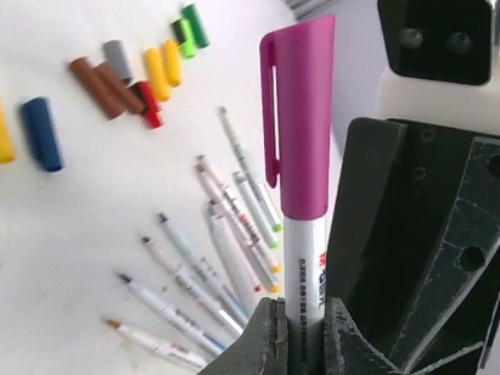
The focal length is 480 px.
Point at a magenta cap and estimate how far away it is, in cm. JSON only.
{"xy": [298, 52], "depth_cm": 9.0}
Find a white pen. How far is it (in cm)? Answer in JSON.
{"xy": [208, 302], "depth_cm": 34.9}
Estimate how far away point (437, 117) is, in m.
0.18
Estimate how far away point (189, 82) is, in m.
0.44
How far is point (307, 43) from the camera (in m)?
0.09
